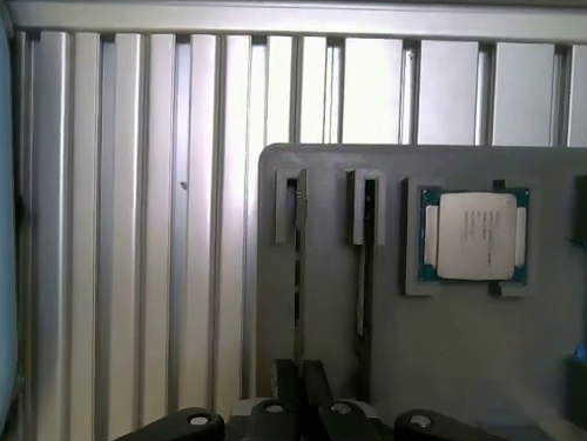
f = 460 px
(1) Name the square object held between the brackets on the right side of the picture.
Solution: A computer processor chip.
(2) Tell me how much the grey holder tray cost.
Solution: I can't tell its cost from a photo.
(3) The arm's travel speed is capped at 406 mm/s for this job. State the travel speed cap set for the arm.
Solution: 406 mm/s
(4) the depth at point x=117, y=194? Reply in plain English.
Solution: About 24.2 cm.
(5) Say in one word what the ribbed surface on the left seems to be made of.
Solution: Metal
(6) What's the distance to the ribbed aluminium table at x=156, y=240 from the camera position? Reply in plain English.
Solution: Close to 24.4 cm.
(7) How much distance separates the camera from the processor chip at x=473, y=238? Reply in plain English.
Solution: Approximately 22.9 cm.
(8) Tell me if the point at x=298, y=286 is beyond 30 cm from the camera. Write 1 for yes and 0 for no.
Solution: 0
